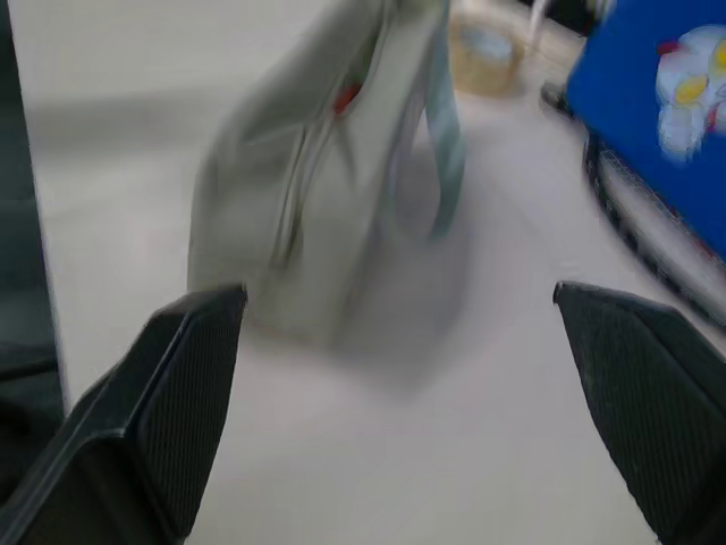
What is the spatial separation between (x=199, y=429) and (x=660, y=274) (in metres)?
0.445

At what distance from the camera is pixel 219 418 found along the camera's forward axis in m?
0.083

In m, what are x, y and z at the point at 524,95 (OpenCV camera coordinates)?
(0.209, -0.219, 0.556)

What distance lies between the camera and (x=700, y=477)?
0.061 metres

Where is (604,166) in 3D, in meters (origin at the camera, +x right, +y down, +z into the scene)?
(0.270, -0.115, 0.487)

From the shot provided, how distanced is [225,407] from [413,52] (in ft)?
0.859

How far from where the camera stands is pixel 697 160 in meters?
0.414

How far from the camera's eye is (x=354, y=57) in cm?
26.6

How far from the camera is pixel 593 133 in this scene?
49.3 centimetres

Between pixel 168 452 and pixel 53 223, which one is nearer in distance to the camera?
pixel 168 452

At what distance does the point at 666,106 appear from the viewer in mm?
423

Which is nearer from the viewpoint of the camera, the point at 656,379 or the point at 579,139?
the point at 656,379

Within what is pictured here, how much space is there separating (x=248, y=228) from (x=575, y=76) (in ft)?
1.432

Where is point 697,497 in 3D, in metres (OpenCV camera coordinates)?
(0.047, 0.031, 0.061)

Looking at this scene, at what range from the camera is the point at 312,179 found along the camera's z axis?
0.224 m

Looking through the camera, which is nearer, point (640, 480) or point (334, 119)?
point (640, 480)

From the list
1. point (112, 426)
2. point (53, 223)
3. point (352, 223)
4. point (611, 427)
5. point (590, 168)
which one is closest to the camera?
point (112, 426)

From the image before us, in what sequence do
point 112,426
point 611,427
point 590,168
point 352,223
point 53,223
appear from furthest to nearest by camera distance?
1. point 590,168
2. point 53,223
3. point 352,223
4. point 611,427
5. point 112,426

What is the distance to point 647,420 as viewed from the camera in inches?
2.77

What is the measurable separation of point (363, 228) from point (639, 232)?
0.340 m

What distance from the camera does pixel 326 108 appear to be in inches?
9.54

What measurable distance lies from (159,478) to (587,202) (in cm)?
48.2

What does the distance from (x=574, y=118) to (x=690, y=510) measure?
1.887 feet
